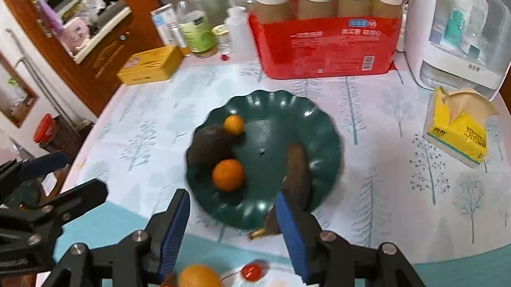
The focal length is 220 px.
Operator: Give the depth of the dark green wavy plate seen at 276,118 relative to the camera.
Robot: 37.1 centimetres from the camera.
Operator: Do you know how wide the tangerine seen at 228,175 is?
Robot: Somewhere near 4.6 centimetres.
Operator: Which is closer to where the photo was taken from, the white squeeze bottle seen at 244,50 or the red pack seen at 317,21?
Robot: Looks like the red pack.
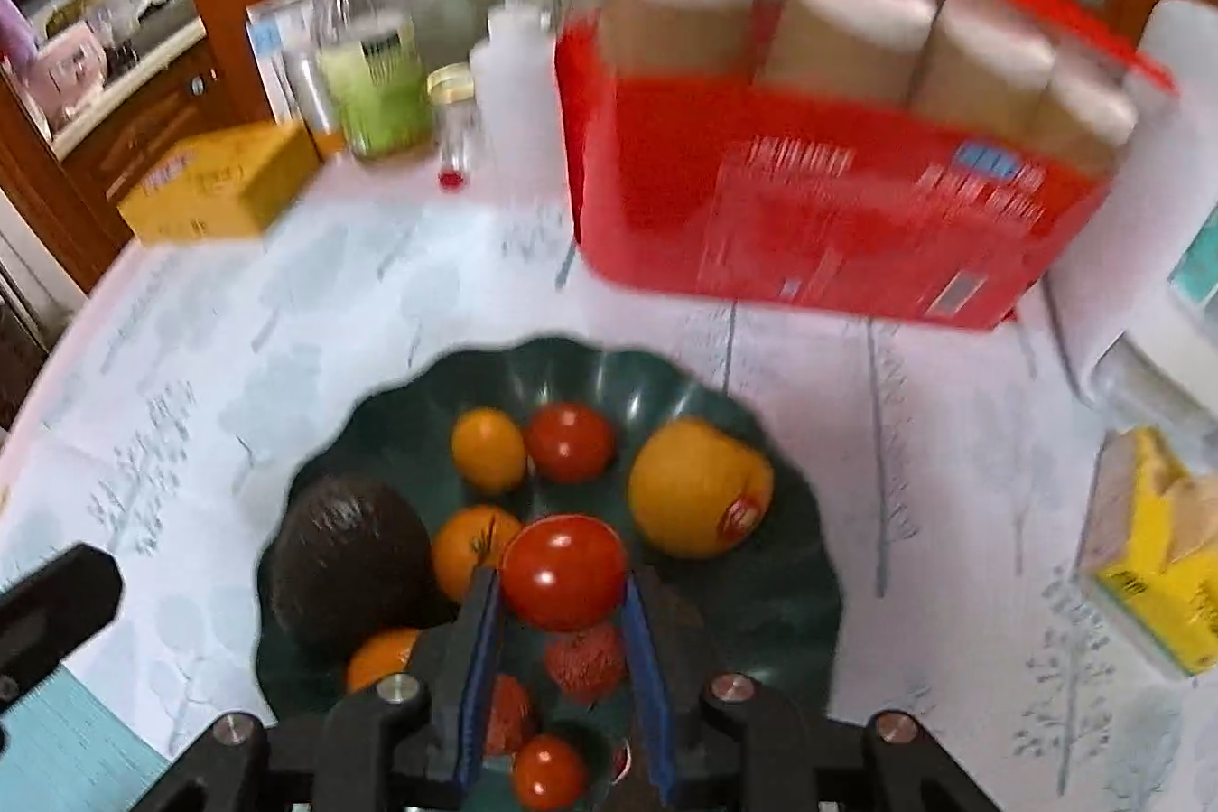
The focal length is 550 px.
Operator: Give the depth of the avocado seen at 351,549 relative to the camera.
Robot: 18.6 centimetres from the camera.
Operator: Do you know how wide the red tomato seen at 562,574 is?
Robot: Somewhere near 2.8 centimetres.
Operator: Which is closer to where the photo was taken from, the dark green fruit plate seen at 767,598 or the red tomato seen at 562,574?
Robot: Looks like the red tomato.
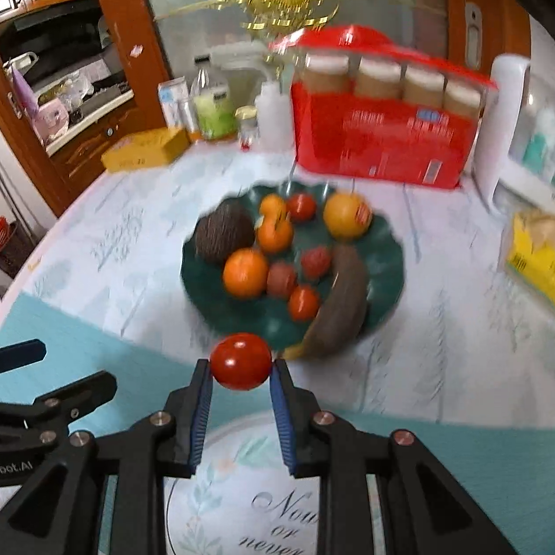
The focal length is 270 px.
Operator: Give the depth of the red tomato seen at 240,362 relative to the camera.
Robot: 11.4 centimetres from the camera.
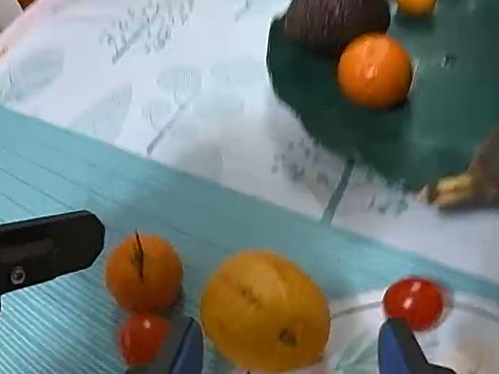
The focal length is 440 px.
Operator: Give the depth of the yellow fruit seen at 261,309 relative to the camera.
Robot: 16.5 centimetres from the camera.
